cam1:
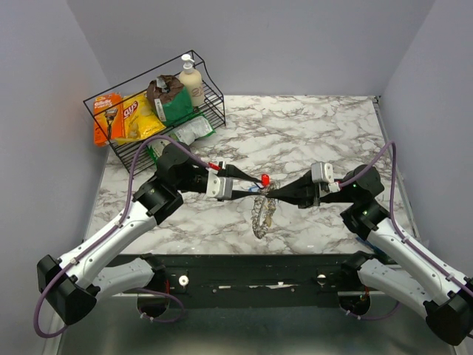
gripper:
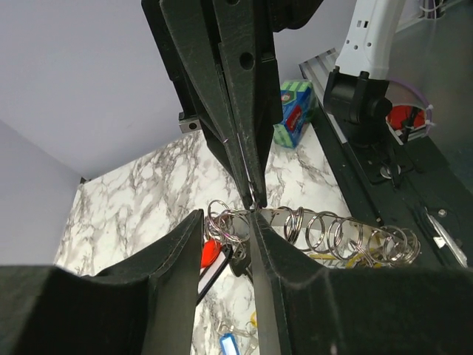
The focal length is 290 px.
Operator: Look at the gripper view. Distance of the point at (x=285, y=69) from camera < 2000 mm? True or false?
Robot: True
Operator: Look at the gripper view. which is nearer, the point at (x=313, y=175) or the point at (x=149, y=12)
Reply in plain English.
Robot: Of the point at (x=313, y=175) and the point at (x=149, y=12), nearest the camera position is the point at (x=149, y=12).
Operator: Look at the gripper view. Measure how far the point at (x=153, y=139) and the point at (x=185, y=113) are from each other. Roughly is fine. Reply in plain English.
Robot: The point at (x=185, y=113) lies at a distance from the point at (x=153, y=139) of about 661 mm.
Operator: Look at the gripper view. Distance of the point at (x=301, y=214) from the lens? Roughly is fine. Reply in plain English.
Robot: The point at (x=301, y=214) lies at roughly 155 mm from the camera.
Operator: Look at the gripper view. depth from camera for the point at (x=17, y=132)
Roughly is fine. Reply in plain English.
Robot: The distance from the camera to the point at (x=17, y=132) is 772 mm.
